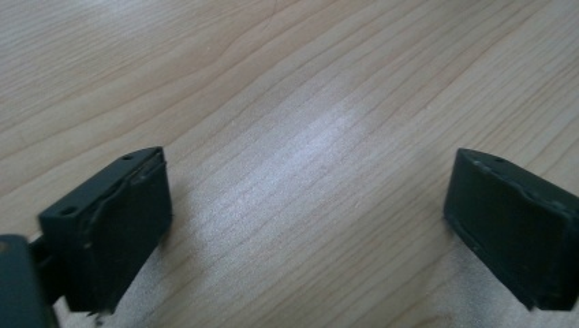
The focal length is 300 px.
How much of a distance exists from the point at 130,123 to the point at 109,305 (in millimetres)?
69

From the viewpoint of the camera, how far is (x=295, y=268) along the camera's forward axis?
0.302 ft

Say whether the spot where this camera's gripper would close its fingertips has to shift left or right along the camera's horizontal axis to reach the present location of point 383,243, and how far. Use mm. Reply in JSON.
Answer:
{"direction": "right", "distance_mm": 20}

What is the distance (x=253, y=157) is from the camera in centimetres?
10.7

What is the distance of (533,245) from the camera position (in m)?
0.06

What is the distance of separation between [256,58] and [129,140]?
60 mm

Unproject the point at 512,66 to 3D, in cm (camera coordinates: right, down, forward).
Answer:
(9.5, -4.2, 12.5)

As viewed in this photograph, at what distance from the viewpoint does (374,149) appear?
109 mm

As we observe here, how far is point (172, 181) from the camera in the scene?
103mm

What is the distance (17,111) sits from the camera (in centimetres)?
11.2

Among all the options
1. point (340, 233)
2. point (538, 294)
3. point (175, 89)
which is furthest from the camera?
point (175, 89)

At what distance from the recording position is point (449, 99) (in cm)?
11.8

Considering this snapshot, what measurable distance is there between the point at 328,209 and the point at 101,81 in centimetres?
10.3

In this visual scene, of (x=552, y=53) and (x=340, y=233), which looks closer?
(x=340, y=233)

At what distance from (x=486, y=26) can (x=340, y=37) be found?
0.223 feet

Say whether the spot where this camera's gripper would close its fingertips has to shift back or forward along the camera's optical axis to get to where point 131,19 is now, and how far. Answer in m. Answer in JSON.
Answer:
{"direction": "forward", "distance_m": 0.021}

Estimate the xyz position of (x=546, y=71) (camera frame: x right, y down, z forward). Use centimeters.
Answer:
(10.9, -3.9, 12.4)

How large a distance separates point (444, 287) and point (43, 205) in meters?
0.13

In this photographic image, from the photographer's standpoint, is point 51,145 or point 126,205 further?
point 51,145

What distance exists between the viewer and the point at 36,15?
5.19 inches

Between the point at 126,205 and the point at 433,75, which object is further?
the point at 433,75

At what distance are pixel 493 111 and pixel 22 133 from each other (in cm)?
17.9

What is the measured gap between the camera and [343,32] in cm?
13.1

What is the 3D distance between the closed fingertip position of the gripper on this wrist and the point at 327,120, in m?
0.02

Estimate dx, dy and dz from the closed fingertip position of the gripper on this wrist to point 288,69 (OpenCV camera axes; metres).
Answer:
(-0.010, -0.041, 0.011)

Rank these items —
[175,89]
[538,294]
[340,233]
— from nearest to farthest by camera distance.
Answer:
[538,294] → [340,233] → [175,89]

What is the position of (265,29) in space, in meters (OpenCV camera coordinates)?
(-0.011, -0.060, 0.131)
